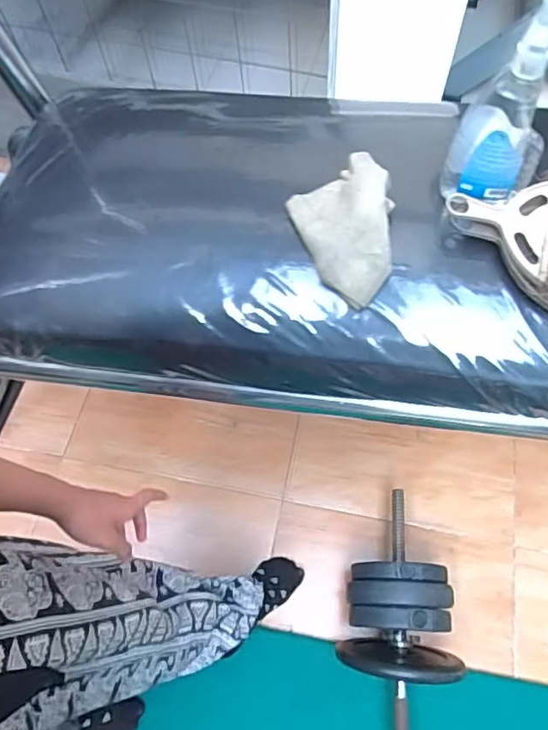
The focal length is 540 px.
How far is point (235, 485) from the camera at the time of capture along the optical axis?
47.77 inches

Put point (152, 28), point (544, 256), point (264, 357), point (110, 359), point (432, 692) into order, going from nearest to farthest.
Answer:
point (544, 256), point (264, 357), point (110, 359), point (432, 692), point (152, 28)

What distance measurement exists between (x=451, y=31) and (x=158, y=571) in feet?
4.107

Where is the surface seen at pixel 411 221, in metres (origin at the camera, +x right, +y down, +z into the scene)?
(0.219, -0.229, 0.838)

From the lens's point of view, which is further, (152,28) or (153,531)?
(152,28)

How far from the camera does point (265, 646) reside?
42.92 inches

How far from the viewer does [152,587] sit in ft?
2.645

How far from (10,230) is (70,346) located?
23.1 centimetres

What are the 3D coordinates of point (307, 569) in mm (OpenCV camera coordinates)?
(71, 414, 1137)

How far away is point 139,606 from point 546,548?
2.811 ft

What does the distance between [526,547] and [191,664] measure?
704 mm

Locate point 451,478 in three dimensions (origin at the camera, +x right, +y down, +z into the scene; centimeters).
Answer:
(39.3, 24.8, 119.4)

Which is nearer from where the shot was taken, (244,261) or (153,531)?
(244,261)

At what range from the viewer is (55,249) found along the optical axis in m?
0.806

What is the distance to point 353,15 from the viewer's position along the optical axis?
3.939ft

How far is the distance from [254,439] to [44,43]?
4.744 ft

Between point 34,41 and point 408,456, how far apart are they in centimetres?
170.5

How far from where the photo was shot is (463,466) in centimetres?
119.8

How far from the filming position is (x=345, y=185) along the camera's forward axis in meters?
0.627

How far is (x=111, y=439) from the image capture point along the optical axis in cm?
125.7

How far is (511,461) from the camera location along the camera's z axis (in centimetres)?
120.2

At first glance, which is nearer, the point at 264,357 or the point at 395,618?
the point at 264,357

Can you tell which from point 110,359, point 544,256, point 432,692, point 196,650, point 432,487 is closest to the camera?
point 544,256
